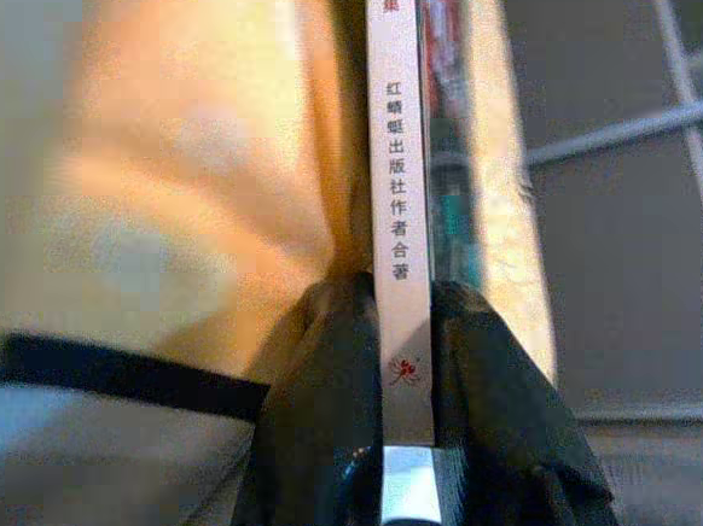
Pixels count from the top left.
Q: Give me the range from the camera to the spot at pixel (137,114).
A: 73 millimetres
Q: Q: distance between the spot at pixel (114,364) and the spot at pixel (319,237)?
A: 42 millimetres
Q: How far into the scene is the spot at pixel (152,142), counting from the camera?
A: 74 millimetres
Q: How far back from the lens is the spot at pixel (365,301)?
A: 82 millimetres
